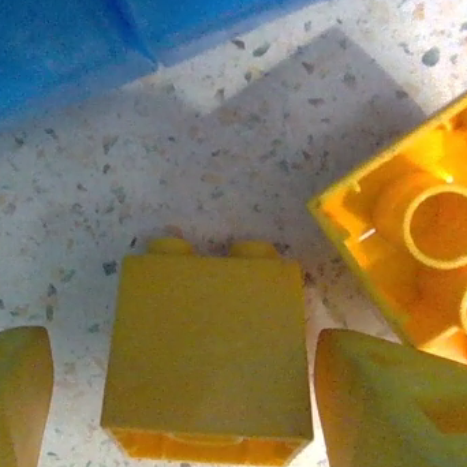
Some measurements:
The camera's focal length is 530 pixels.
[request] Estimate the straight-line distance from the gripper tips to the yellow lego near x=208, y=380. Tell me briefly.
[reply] Roughly 0.5 in.
